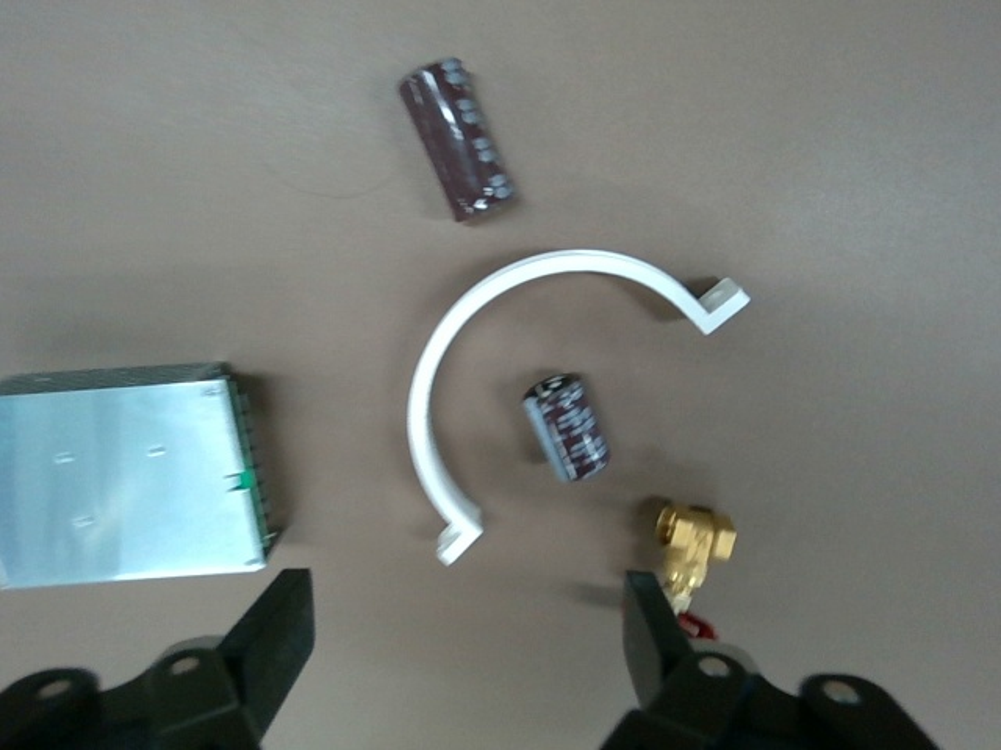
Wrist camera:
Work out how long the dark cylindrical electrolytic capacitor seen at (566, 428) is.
Approximately 5.2 cm.

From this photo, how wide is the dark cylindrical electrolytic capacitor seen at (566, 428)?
3.0 cm or so.

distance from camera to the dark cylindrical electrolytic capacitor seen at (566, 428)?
The camera is 29.0 cm from the dark cylindrical electrolytic capacitor seen at (566, 428).

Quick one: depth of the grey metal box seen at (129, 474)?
Somewhere near 27.6 cm.

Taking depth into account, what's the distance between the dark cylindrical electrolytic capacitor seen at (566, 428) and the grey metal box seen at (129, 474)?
It comes to 20.4 cm.

